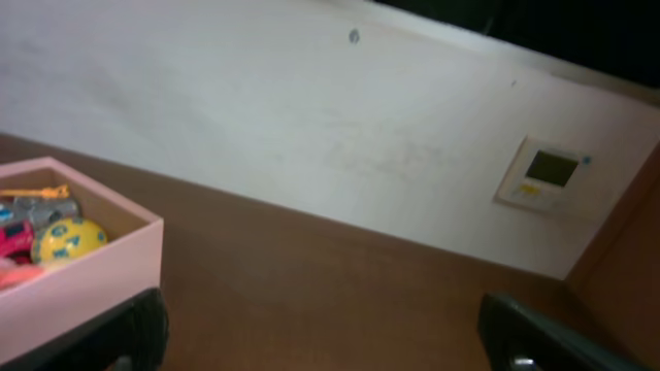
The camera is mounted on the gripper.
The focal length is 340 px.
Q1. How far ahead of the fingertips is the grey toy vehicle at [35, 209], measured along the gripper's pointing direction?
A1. 9.6 in

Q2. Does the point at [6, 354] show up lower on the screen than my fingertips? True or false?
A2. True

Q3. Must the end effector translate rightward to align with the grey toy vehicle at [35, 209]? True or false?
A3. False

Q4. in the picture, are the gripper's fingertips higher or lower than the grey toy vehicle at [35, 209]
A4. Lower

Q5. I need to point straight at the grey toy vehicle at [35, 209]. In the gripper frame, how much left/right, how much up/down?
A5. 12.6 in left and 4.1 in down

